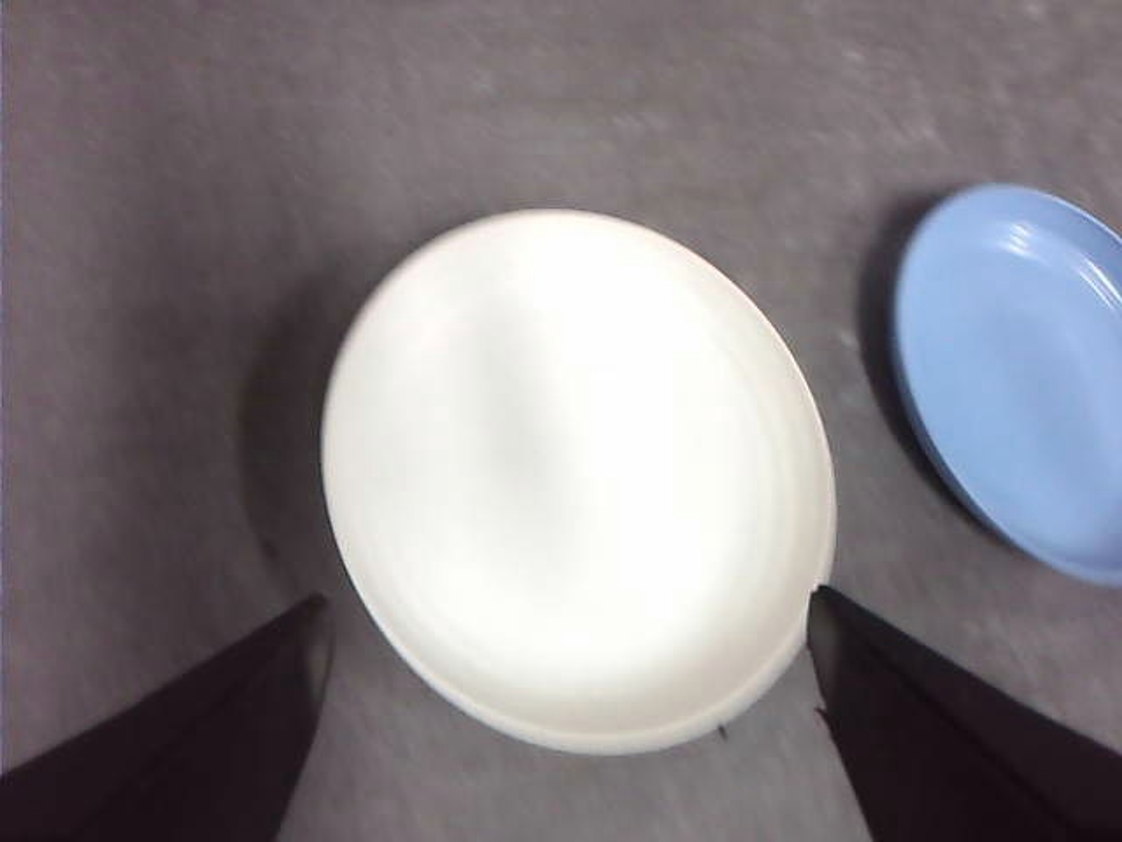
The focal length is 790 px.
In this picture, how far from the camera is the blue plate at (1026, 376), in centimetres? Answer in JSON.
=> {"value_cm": 41}
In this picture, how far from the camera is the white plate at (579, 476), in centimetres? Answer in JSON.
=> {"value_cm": 32}
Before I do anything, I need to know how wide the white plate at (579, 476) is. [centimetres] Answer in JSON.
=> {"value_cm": 20}
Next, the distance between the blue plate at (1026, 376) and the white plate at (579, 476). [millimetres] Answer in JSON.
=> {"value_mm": 250}
